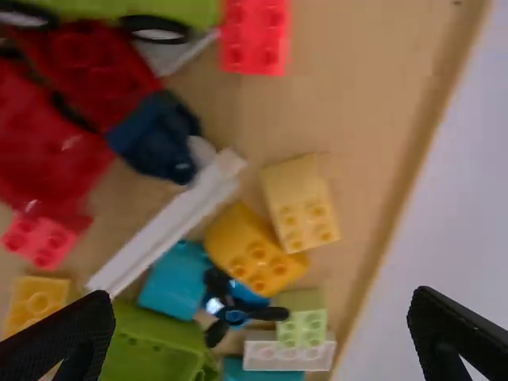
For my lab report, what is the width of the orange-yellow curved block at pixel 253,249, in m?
0.035 m
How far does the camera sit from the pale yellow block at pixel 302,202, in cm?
16.5 cm
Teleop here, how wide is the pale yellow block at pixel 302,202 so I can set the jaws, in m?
0.034 m
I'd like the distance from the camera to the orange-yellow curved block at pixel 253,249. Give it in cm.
17.4 cm
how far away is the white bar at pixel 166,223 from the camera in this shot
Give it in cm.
14.5 cm
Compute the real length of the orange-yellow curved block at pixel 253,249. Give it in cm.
6.1 cm
